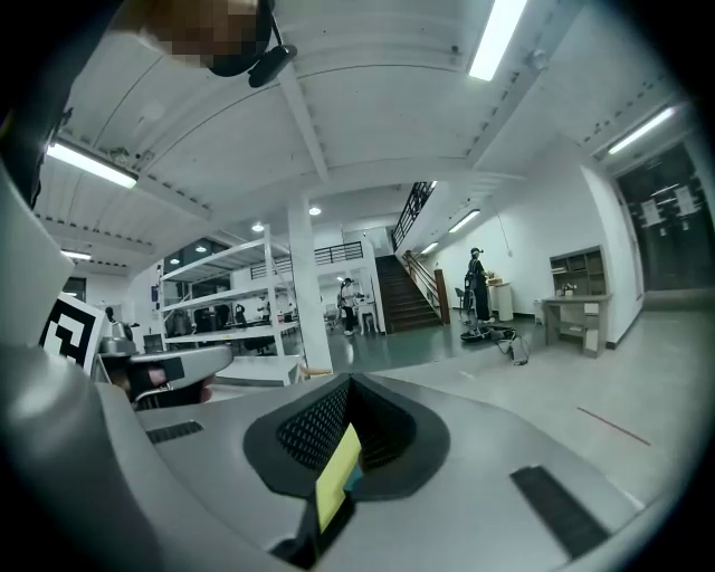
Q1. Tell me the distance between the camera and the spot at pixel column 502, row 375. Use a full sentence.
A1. Judging by eye, the spot at pixel column 502, row 375 is 1.40 metres from the camera.

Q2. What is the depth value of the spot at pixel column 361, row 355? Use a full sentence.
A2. From the lens, the spot at pixel column 361, row 355 is about 2.34 metres away.

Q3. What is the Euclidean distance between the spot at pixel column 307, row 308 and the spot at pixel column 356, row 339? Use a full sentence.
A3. The spot at pixel column 307, row 308 and the spot at pixel column 356, row 339 sit about 1.84 metres from each other.

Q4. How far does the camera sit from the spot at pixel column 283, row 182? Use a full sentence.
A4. From where the picture was taken, the spot at pixel column 283, row 182 is about 1.81 metres away.

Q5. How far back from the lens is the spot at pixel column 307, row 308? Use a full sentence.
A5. The camera is separated from the spot at pixel column 307, row 308 by 1.81 metres.

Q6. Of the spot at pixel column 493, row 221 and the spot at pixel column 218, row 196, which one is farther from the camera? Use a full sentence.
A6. Seen from the camera, of the spot at pixel column 218, row 196 and the spot at pixel column 493, row 221 the further one is the spot at pixel column 493, row 221.

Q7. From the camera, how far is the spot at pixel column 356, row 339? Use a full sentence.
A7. Seen from the camera, the spot at pixel column 356, row 339 lies at a depth of 3.37 metres.

